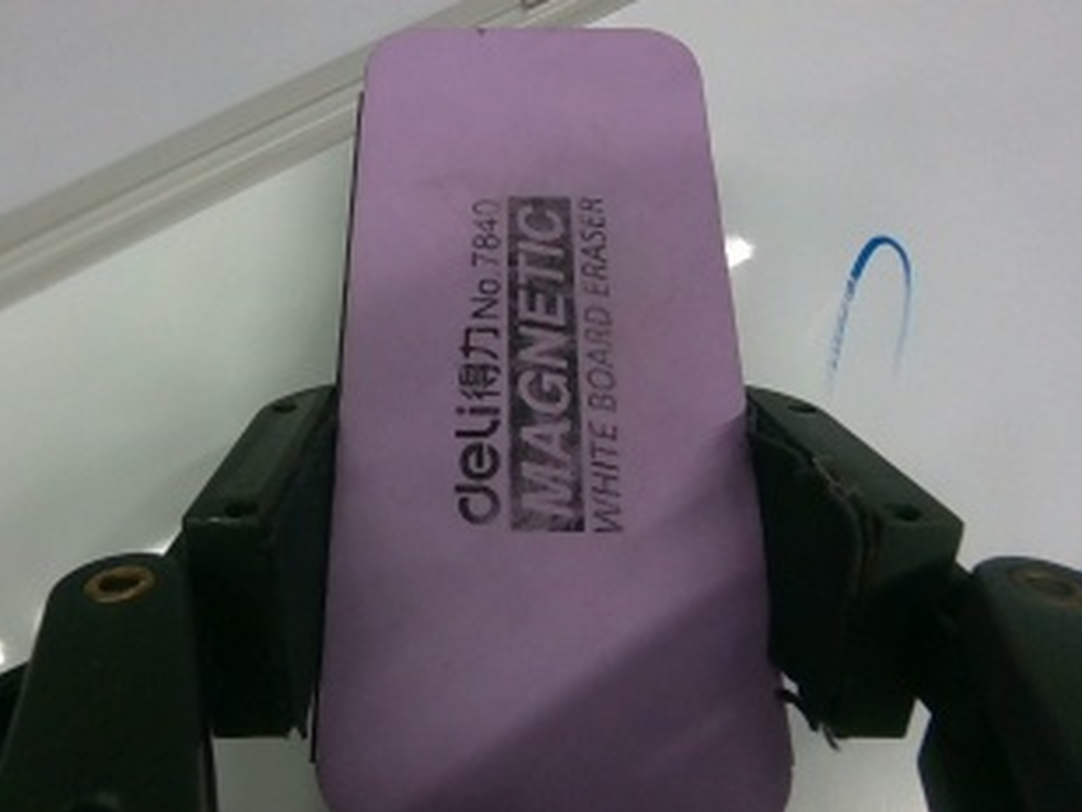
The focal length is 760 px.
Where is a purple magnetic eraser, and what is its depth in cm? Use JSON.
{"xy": [551, 708], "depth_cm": 7.6}
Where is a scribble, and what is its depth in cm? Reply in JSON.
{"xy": [880, 239], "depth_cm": 13.5}
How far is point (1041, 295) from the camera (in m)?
0.13
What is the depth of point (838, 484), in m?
0.07
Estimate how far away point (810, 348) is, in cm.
12.8
